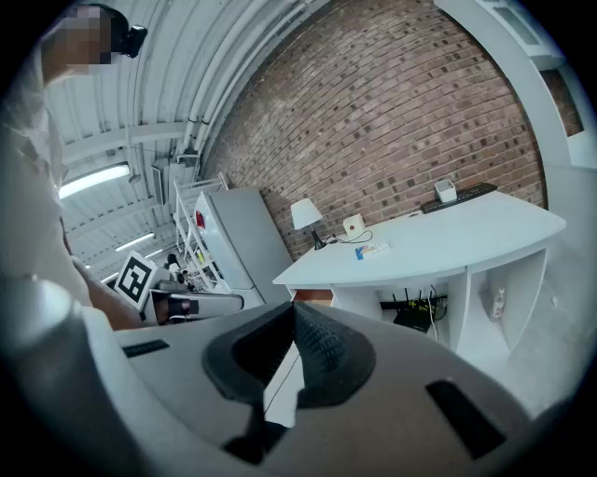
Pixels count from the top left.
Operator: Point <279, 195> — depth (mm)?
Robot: 1330 mm.
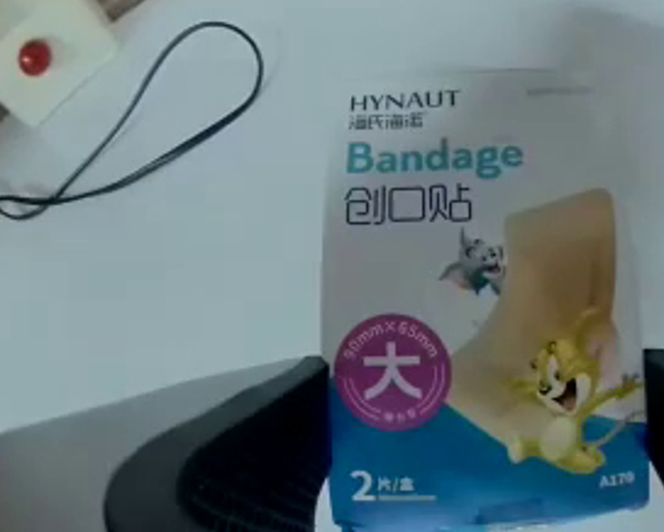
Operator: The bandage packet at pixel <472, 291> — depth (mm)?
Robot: 92 mm.
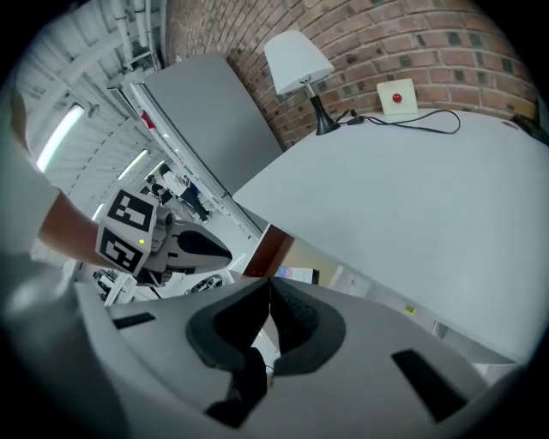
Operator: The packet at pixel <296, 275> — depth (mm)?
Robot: 389 mm.
